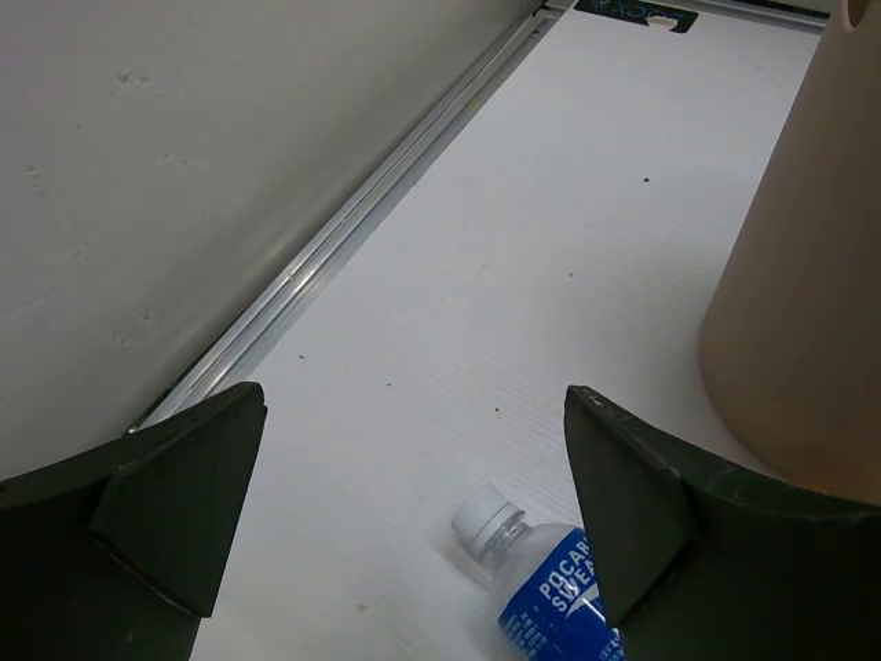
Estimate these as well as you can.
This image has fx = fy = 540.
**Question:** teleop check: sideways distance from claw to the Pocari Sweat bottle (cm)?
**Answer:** right: 5.4

